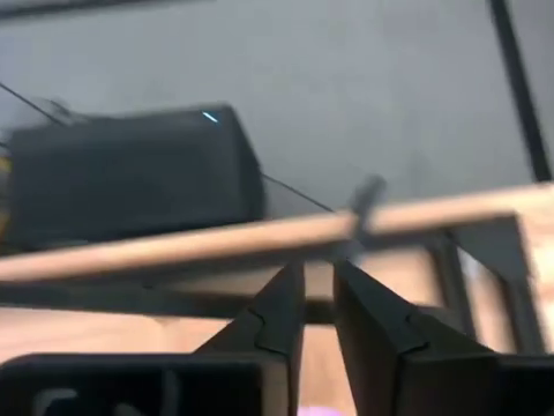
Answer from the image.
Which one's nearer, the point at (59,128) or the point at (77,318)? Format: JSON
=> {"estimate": "point at (77,318)"}
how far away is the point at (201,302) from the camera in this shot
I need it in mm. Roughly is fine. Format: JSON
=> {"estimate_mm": 335}
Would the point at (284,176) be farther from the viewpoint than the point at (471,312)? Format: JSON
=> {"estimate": true}
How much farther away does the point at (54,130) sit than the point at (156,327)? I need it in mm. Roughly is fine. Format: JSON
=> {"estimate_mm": 435}
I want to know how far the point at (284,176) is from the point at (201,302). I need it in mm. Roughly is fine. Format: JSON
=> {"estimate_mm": 968}
